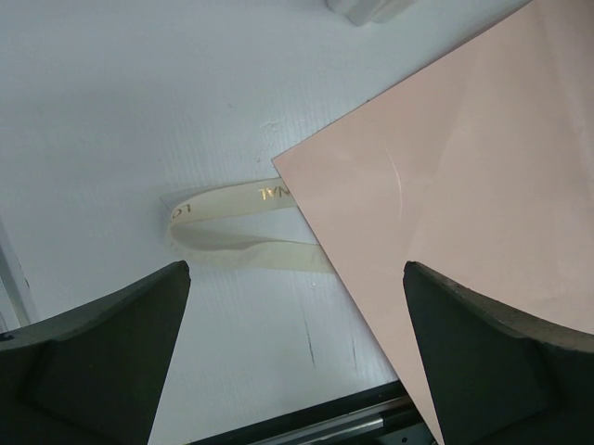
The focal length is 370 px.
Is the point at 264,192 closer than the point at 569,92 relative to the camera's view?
Yes

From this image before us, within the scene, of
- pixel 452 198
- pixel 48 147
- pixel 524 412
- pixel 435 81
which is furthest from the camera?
pixel 452 198

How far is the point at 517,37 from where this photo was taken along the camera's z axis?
0.307 metres

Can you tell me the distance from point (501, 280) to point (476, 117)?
16.3cm

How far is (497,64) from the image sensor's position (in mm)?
309

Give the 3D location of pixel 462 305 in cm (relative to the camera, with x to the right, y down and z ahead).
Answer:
(4.4, 2.1, 9.6)

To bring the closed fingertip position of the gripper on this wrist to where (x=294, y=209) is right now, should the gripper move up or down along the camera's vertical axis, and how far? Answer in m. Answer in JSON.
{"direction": "up", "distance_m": 0.033}

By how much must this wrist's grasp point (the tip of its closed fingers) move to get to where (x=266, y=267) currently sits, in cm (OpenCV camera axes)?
(-2.5, 1.6, 15.9)

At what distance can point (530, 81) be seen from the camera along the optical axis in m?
0.319

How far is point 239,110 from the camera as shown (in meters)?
0.277

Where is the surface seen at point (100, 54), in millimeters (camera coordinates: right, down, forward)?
(-137, -121, 250)

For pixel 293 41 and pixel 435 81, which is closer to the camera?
pixel 293 41

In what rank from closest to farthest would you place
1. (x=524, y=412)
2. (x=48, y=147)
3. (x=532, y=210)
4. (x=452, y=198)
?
1. (x=524, y=412)
2. (x=48, y=147)
3. (x=452, y=198)
4. (x=532, y=210)

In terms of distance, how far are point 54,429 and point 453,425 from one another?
99 mm

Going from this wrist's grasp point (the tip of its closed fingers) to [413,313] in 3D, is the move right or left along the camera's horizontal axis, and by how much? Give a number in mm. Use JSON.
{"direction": "right", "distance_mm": 45}

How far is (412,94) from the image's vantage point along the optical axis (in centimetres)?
30.0

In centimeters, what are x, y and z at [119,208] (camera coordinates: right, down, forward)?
(-13.6, -1.5, 27.4)

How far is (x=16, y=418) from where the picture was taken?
6.2 cm

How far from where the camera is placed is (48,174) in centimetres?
25.9

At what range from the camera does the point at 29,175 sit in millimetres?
257

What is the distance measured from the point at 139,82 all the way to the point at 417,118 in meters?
0.219

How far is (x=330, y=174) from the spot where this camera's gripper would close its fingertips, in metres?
0.166

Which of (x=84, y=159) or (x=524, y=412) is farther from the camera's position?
(x=84, y=159)

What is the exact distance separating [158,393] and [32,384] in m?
0.062

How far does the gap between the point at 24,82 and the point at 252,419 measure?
32.8 cm

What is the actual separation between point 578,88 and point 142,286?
40.5cm

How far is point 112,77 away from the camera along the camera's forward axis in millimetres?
255
